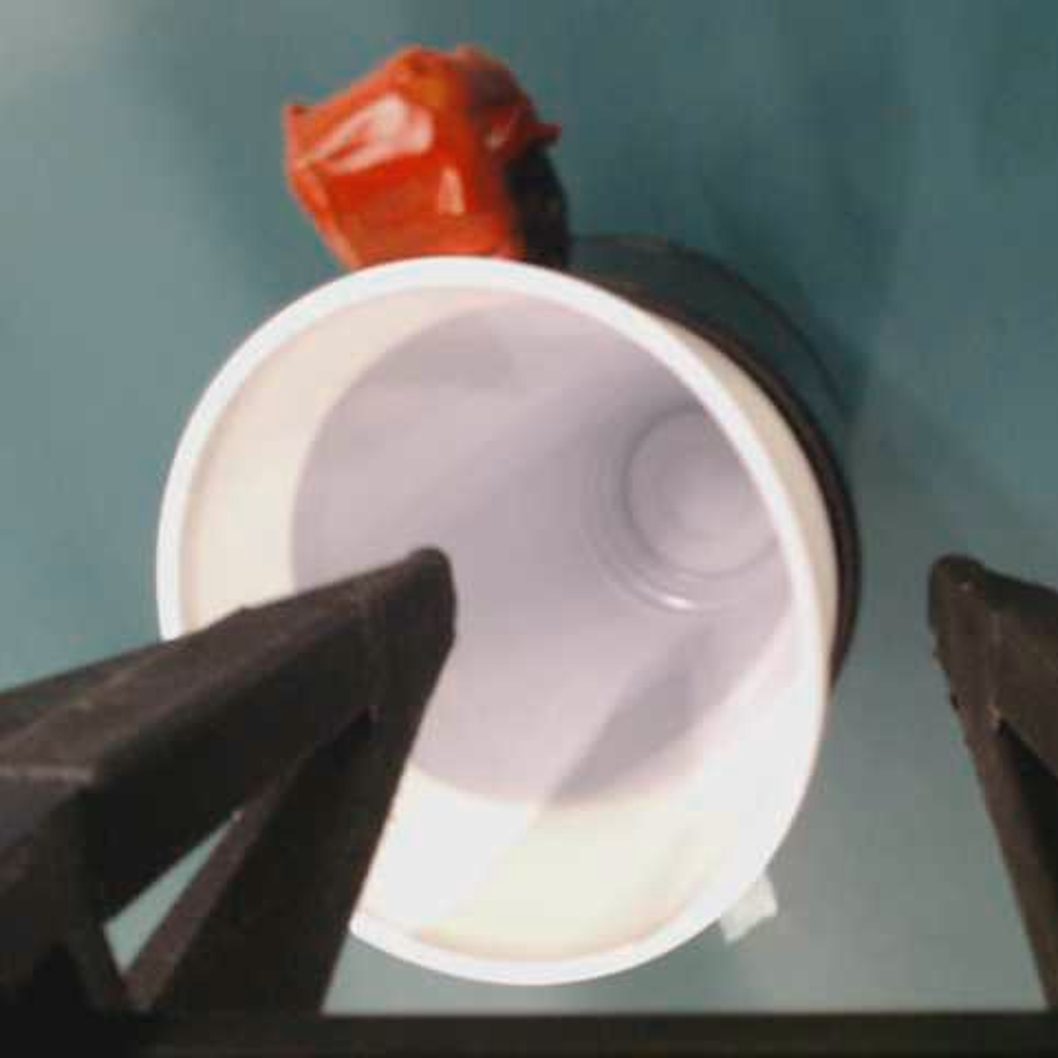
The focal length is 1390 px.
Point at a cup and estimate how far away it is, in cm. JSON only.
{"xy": [508, 620], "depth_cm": 19.0}
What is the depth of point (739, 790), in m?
0.16
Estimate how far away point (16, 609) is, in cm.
23.7
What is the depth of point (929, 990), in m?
0.25
